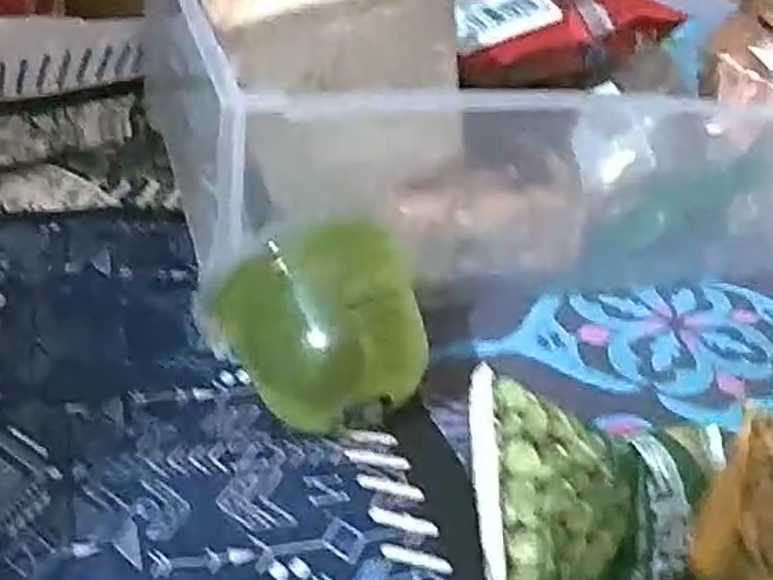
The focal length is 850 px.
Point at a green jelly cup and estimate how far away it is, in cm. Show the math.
Pixel: (330, 318)
Edges: (284, 234), (358, 425)
Size in the image = √((358 - 284)² + (425 - 234)²) = 205 px
Actual size ≈ 4.8 cm
Depth = focal length · actual size / size in the image = 850 · 4.8 / 205 = 19.9 cm
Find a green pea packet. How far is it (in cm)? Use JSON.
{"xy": [557, 504], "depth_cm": 16.7}
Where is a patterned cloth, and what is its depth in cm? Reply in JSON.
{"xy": [61, 491], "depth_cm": 18.4}
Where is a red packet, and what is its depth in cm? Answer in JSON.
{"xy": [557, 29], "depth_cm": 25.0}
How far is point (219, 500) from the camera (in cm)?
18.8
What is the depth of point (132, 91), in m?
0.327
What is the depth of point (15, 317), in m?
0.229
